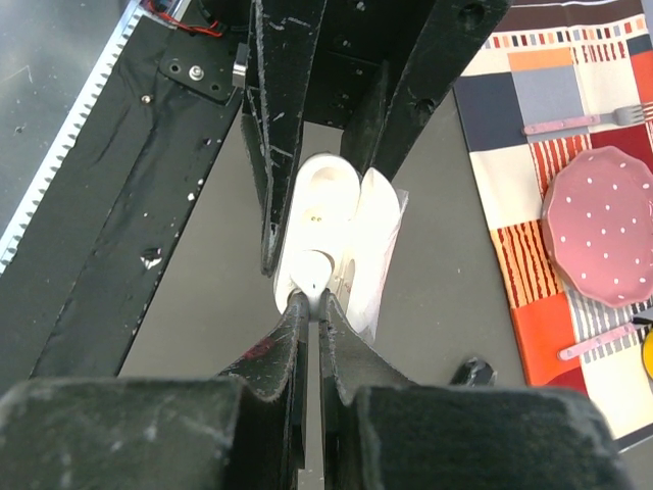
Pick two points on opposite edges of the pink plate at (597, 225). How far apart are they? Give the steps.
True size ≈ 18.5 cm
Opposite edges: (597, 149), (597, 299)
Size in the image = 299 − 149 = 150 px
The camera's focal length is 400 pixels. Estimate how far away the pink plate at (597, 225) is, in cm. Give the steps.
Depth = focal length × true size / size in the image = 400 × 18.5 / 150 = 49.3 cm
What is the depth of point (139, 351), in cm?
35.5
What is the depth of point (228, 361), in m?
0.375
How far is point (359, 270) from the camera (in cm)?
14.0
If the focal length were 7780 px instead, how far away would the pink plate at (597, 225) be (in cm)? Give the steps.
Depth = focal length × true size / size in the image = 7780 × 18.5 / 150 = 959.5 cm
